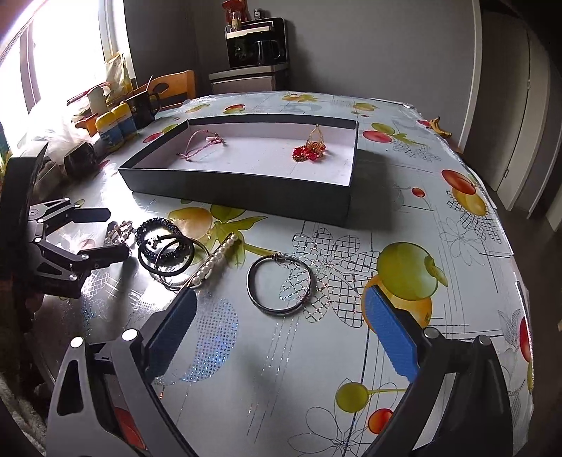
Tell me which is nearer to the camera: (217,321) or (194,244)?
(217,321)

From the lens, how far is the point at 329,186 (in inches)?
6.02

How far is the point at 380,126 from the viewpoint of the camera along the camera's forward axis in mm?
350

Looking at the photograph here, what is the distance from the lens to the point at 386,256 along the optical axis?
0.505ft

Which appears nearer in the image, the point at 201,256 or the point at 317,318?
the point at 317,318

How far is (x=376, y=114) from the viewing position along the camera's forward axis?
15.88 inches

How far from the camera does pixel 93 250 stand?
137 millimetres

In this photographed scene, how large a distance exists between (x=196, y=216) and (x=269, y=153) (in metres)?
0.132

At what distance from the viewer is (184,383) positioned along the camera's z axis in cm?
10.0

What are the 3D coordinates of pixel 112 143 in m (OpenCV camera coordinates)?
(-0.437, -0.229, 0.411)

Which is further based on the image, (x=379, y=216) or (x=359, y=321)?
(x=379, y=216)

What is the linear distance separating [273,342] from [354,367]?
0.170 feet

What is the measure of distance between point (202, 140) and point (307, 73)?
1.217m

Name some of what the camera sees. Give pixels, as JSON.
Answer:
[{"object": "metal bangle", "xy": [280, 288]}]

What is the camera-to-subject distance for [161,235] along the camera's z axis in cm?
19.1

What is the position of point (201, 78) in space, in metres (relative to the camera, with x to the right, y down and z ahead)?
(-0.587, -1.163, 1.279)

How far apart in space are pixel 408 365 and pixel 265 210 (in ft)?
0.541

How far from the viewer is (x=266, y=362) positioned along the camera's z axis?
110mm
